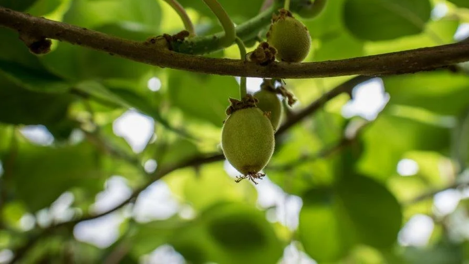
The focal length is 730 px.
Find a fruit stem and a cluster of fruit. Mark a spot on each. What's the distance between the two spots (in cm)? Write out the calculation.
Fruit stem: at (243, 58), depth ~ 28.8 cm
Cluster of fruit: at (263, 103), depth ~ 31.7 cm
Gap across the image ~ 2.0 cm
Depth gap = 31.7 - 28.8 = 2.9 cm
Distance = sqrt(gap across the image**2 + depth gap**2) = sqrt(2.0**2 + 2.9**2) = 3.5 cm
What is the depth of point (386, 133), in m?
0.57
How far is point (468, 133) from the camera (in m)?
0.50
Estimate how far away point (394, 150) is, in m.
0.59
